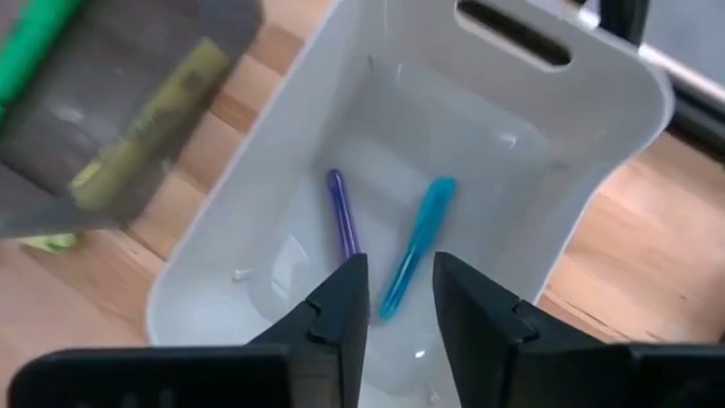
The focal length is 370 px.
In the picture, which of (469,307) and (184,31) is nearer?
(469,307)

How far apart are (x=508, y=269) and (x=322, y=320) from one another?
0.530 ft

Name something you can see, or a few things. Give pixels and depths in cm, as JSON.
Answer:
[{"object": "light blue marker", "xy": [418, 245], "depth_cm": 21.1}, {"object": "purple marker", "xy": [339, 215], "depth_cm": 21.3}]

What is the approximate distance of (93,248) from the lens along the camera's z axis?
0.22 metres

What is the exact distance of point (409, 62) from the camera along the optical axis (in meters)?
0.22

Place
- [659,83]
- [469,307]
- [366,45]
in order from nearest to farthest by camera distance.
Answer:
1. [469,307]
2. [659,83]
3. [366,45]

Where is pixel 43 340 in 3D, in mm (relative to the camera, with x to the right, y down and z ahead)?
(-193, 80, 214)

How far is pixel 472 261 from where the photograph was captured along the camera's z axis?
0.21 metres

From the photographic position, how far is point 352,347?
71mm

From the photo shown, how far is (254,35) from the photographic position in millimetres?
231

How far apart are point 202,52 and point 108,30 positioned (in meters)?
0.08

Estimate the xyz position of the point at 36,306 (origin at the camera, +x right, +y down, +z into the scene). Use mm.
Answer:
(-199, 61, 216)

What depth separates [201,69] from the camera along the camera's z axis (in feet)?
0.69

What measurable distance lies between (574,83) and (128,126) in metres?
0.25

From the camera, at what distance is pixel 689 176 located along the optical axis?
21.6cm

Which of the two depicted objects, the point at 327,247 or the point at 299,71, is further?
the point at 327,247

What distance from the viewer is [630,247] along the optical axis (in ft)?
0.70

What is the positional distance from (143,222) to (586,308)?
0.27 m
